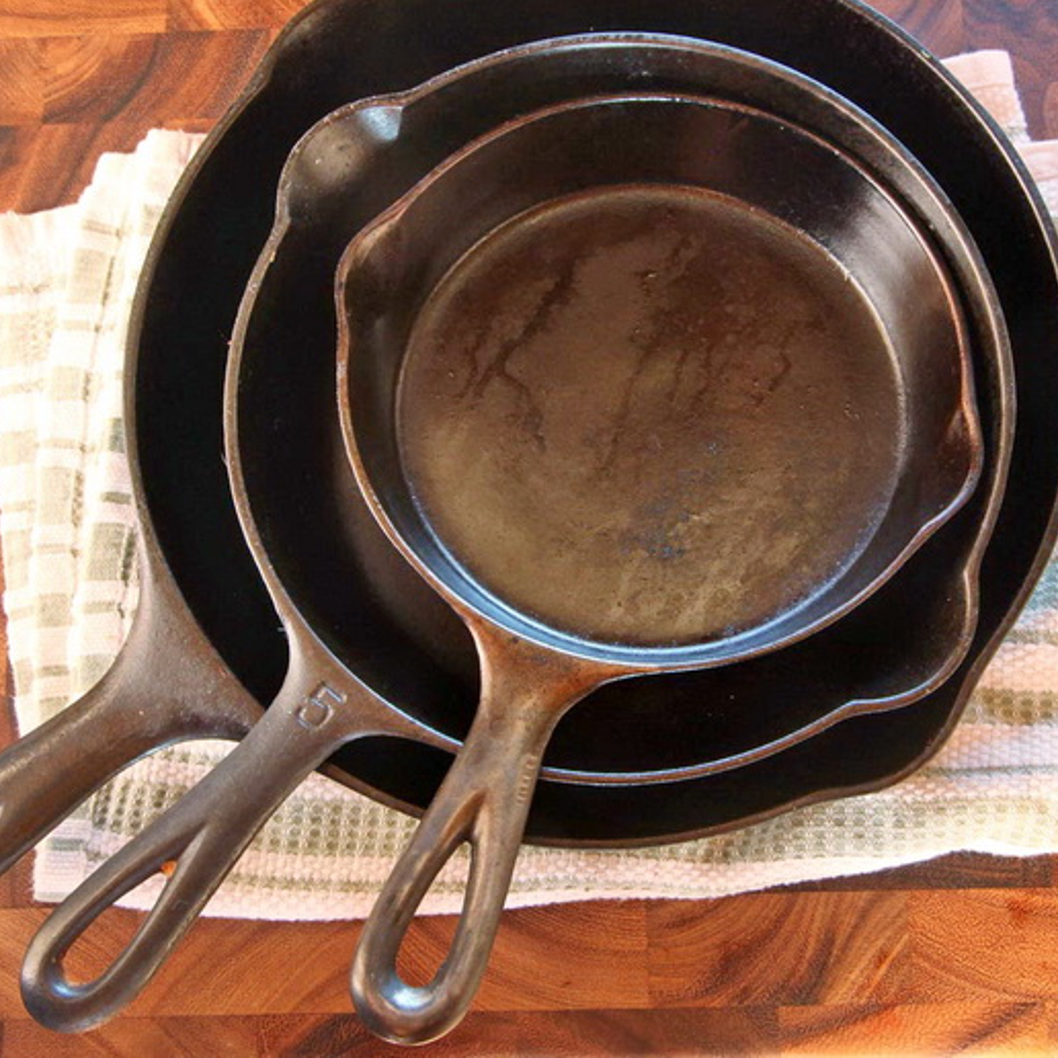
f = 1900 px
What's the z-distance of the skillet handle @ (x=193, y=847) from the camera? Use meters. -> 0.492
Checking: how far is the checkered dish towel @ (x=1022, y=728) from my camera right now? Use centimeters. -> 58.3
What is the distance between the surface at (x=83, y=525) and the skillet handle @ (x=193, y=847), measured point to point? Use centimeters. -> 14.8
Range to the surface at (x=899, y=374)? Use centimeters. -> 56.5
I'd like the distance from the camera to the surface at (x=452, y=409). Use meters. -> 0.574
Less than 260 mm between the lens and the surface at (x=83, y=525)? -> No
